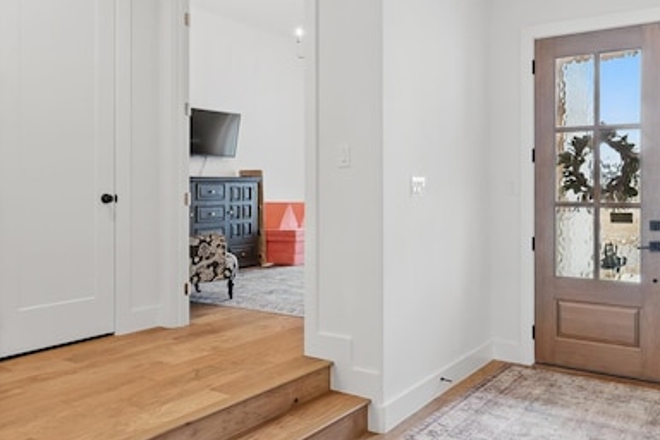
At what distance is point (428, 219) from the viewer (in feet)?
11.2

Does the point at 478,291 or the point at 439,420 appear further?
the point at 478,291

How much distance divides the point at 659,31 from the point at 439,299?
7.14 ft

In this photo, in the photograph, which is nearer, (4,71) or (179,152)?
(4,71)

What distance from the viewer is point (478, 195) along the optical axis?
399 cm

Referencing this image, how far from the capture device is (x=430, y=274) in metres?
3.45

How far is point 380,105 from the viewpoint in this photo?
2990 mm

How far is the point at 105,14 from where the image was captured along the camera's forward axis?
3938 millimetres

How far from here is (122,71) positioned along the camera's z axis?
4.03 metres

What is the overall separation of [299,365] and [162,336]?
1233mm

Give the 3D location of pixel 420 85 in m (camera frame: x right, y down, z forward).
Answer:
(0.53, -0.79, 3.31)

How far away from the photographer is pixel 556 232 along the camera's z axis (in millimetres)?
3859

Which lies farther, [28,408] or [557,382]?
[557,382]

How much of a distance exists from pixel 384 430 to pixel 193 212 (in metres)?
4.11

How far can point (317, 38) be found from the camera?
3231mm

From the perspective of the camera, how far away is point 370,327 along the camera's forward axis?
121 inches

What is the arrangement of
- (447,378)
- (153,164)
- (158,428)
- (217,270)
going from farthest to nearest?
(217,270) → (153,164) → (447,378) → (158,428)

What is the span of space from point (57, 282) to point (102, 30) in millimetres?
1615

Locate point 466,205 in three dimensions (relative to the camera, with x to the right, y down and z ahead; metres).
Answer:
(0.93, -0.10, 3.84)

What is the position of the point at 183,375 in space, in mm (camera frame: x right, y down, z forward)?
(-731, 791, 3158)

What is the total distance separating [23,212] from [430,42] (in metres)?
2.57

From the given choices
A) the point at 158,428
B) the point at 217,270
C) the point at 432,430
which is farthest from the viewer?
the point at 217,270

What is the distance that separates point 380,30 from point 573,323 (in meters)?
2.35
